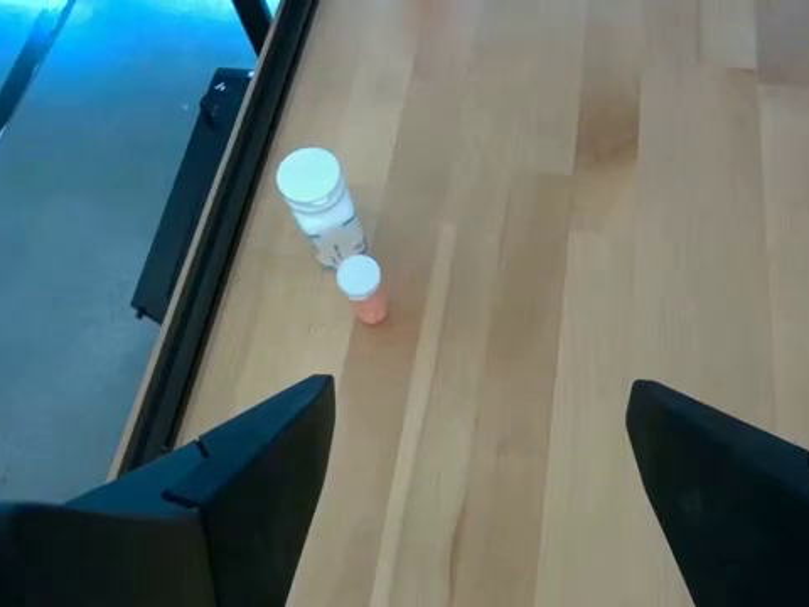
Prompt: From the camera's view, which way, left or right, would the gripper need to slide to meet the small white-capped medicine bottle at 312,184?
Response: left

Prompt: In an image editor, if I drag the gripper horizontally until it overlaps the small white-capped medicine bottle at 312,184, which direction, right or left, do I drag?
Response: left

